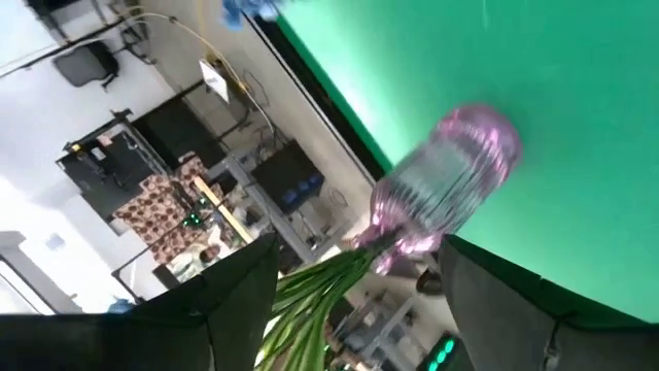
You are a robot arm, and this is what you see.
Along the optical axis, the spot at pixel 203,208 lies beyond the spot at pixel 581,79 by 2.84 metres.
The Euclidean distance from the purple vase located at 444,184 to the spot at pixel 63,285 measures 4.38 metres.
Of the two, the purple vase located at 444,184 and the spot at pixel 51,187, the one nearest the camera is the purple vase located at 444,184.
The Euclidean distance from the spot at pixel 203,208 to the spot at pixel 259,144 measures 0.79 metres.
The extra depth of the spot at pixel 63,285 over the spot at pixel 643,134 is 3.22 metres.
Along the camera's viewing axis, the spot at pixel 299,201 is 2.77 metres out.
